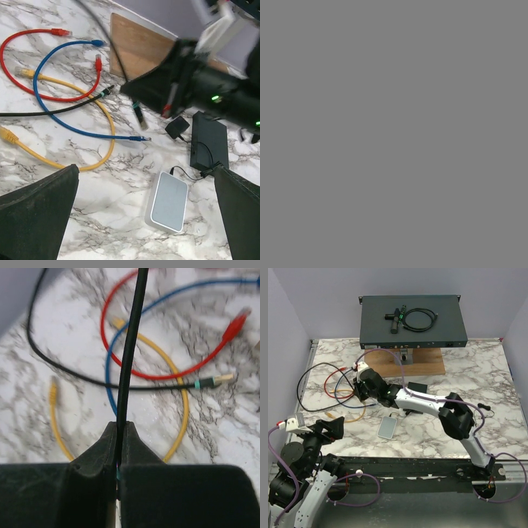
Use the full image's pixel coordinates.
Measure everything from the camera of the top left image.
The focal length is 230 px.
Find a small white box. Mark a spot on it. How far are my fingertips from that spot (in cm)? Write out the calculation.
Where the fingertips would meet: pixel (146, 172), depth ≈ 14.9 cm
Small white box: pixel (167, 201), depth ≈ 42.4 cm
Forward = object depth − fingertip depth = 42.4 − 14.9 = 27.5 cm
Right of the fingertips ≈ 2.8 cm
Down from the fingertips ≈ 8.9 cm
Total distance = √(forward² + right² + down²) = √(27.5² + 2.8² + 8.9²) = 29.0 cm
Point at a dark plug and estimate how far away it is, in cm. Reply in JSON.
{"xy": [138, 115], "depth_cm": 35.3}
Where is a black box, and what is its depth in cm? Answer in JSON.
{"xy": [209, 140], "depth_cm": 56.3}
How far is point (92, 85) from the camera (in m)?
0.486
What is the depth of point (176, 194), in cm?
44.0
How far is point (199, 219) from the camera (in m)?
0.471
